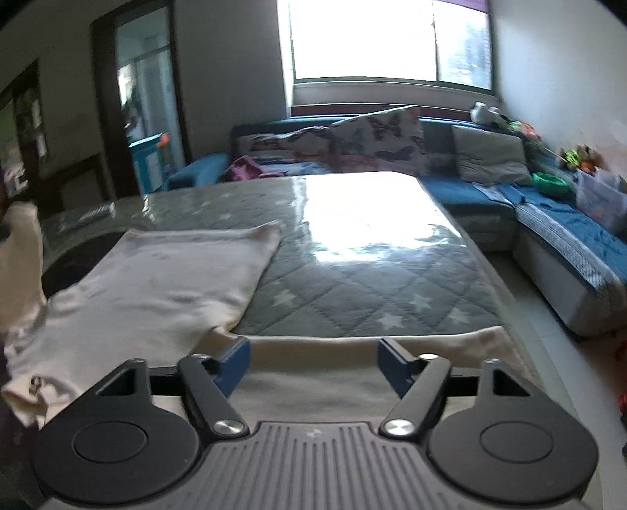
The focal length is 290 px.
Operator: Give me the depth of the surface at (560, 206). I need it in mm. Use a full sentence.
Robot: The surface at (560, 206) appears at a camera distance of 1256 mm.
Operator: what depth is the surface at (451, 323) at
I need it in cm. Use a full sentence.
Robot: The distance from the camera to the surface at (451, 323) is 23.7 cm.
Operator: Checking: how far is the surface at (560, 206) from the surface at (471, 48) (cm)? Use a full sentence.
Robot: The segment joining the surface at (560, 206) and the surface at (471, 48) has a length of 192.6 cm.
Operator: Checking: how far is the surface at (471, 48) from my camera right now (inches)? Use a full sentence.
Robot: Looking through the camera, the surface at (471, 48) is about 75.6 in away.
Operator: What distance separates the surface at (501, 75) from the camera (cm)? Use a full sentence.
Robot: In camera coordinates, the surface at (501, 75) has a depth of 192.0 cm.
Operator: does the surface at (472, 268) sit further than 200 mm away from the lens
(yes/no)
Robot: Yes
